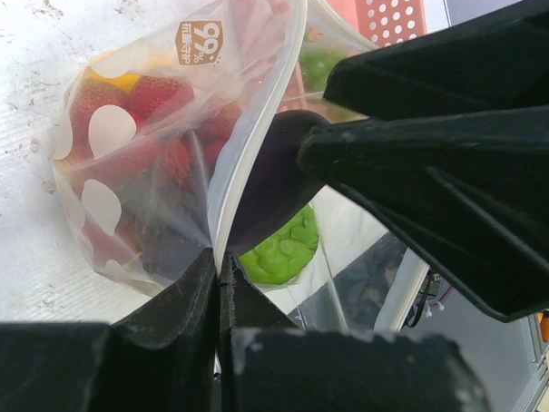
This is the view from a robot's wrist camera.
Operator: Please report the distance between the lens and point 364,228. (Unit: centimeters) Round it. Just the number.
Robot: 52
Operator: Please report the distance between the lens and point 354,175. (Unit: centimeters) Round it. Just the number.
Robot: 12
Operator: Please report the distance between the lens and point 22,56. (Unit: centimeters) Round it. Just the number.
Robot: 27
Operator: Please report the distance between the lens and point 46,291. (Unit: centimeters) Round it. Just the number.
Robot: 28
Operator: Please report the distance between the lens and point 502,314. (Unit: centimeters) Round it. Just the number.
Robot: 12
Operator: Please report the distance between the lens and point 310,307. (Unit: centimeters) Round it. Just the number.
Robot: 46
